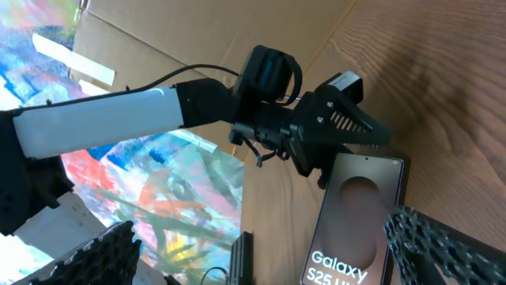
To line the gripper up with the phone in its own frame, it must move 14.7 cm down.
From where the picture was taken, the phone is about 26.0 cm away.
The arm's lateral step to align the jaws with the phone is 9.9 cm to the right.
